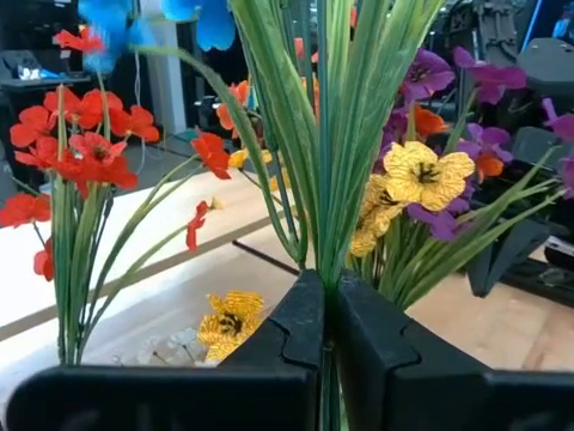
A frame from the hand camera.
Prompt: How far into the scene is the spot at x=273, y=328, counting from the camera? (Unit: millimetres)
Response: I'd say 70 mm.

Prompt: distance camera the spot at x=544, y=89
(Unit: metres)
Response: 0.34 m, roughly.

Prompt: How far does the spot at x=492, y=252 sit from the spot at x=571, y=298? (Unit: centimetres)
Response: ~30 cm

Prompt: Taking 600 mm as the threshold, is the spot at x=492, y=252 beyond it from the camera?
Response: No

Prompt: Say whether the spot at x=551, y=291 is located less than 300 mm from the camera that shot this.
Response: No

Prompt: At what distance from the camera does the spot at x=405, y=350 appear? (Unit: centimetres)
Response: Around 6 cm.

